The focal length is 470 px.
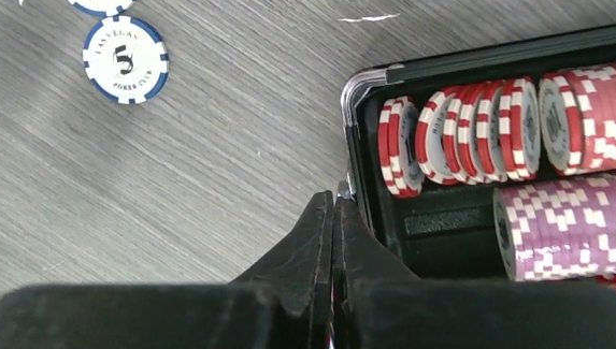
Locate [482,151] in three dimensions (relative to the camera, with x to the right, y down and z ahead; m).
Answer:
(0.064, -0.008, 0.165)

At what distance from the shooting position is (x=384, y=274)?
0.084 m

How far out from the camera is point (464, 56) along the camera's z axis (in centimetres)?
16.5

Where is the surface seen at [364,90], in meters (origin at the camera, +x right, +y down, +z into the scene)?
(0.022, -0.032, 0.173)

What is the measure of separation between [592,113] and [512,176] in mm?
35

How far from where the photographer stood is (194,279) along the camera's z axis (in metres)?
0.251

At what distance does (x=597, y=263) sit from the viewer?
0.166m

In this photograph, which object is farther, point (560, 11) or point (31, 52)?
point (31, 52)

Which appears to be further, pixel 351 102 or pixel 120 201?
pixel 120 201

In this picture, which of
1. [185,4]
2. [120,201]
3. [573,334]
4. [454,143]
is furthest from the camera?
[120,201]

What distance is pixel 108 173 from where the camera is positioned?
239mm

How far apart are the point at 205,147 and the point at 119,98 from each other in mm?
46

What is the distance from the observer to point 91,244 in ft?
0.831

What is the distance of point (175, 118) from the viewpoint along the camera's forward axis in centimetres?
22.5

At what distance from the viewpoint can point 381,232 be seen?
184 millimetres

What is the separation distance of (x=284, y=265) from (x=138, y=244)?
18.2 centimetres

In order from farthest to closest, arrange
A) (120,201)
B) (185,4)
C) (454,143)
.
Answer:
(120,201) → (185,4) → (454,143)

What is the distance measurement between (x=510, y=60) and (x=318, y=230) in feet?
0.336

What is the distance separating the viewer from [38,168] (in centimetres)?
24.4

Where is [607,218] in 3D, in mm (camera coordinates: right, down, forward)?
(109, 16, 162)

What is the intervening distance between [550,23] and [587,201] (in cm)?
7.7

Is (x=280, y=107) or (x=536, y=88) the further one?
(x=280, y=107)

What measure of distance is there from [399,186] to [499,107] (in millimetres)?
46
